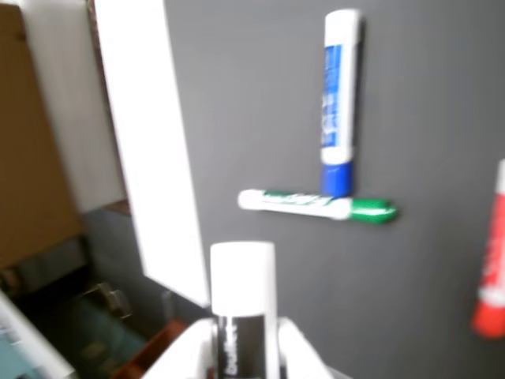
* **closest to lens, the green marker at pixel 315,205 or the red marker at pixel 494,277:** The red marker.
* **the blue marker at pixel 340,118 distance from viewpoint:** 196 millimetres.
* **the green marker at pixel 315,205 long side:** 152 millimetres.
